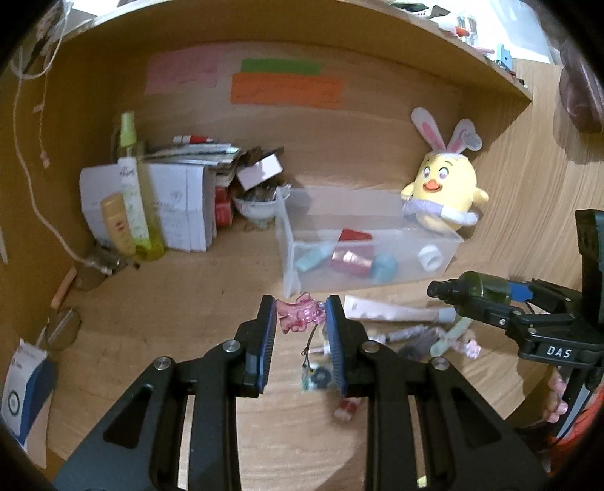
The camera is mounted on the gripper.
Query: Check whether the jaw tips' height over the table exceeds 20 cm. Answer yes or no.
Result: No
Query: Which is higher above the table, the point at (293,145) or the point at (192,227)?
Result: The point at (293,145)
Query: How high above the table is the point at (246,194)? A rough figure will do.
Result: Roughly 6 cm
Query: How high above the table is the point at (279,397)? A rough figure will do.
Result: Roughly 0 cm
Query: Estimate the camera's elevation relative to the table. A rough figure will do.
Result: Roughly 21 cm
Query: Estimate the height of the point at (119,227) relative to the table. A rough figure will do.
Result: Roughly 6 cm
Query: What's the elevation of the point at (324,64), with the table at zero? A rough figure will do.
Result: Roughly 30 cm
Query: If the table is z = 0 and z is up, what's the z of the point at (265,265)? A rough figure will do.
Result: Roughly 0 cm
